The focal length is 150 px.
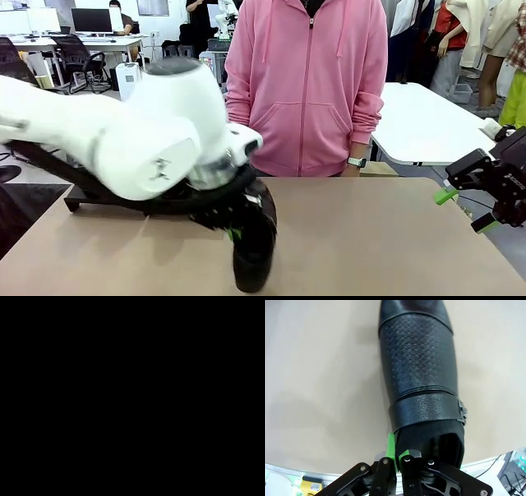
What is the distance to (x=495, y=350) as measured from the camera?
0.629ft

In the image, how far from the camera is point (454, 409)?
0.385 feet

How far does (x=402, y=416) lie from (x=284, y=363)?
6.67 inches

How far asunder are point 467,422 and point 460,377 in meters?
0.08

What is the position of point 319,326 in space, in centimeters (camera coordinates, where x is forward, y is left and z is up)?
(14.7, 9.3, 9.0)

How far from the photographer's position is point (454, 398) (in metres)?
0.12

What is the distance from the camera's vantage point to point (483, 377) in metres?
0.20

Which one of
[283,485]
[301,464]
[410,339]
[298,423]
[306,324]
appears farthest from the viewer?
[283,485]

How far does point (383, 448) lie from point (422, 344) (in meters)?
0.17

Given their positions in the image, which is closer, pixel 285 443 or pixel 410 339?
pixel 410 339

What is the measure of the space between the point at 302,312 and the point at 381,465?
19.3 centimetres

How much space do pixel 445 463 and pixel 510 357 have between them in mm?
233

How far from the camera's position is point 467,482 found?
0.08m

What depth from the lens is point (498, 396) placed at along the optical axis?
223mm

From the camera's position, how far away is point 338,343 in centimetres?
15.9

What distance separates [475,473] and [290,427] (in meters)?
0.64

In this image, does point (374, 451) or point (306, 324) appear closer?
point (306, 324)

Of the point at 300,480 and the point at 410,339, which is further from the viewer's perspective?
the point at 300,480

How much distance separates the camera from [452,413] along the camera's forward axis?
0.11 meters

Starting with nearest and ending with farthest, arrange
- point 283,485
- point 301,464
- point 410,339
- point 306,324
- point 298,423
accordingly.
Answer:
point 410,339, point 306,324, point 298,423, point 301,464, point 283,485

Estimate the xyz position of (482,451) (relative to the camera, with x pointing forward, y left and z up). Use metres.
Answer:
(0.271, -0.188, -0.112)

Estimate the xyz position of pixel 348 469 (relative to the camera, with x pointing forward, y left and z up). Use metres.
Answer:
(0.229, 0.083, -0.120)

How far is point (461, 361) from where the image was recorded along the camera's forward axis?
0.626 feet
